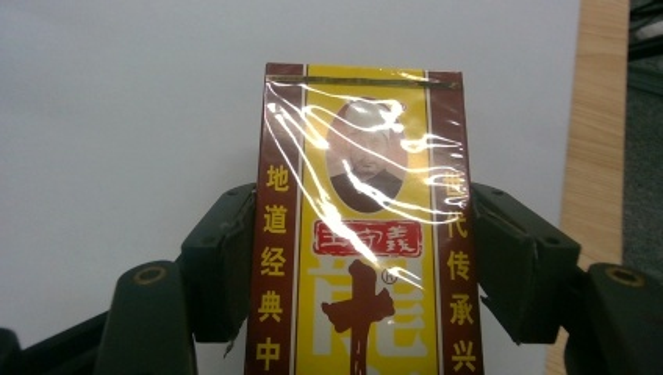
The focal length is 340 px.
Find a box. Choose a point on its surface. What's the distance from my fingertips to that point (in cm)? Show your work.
Where the fingertips would meet: at (357, 207), depth ≈ 11.2 cm
Box: at (365, 299), depth ≈ 8.1 cm
Forward = object depth − fingertip depth = 8.1 − 11.2 = -3.1 cm
Right of the fingertips ≈ -0.1 cm
Down from the fingertips ≈ 2.0 cm
Total distance = √(forward² + right² + down²) = √((-3.1)² + (-0.1)² + 2.0²) = 3.7 cm
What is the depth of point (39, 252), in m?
0.133
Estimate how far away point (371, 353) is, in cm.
7.8
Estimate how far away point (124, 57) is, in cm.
17.3
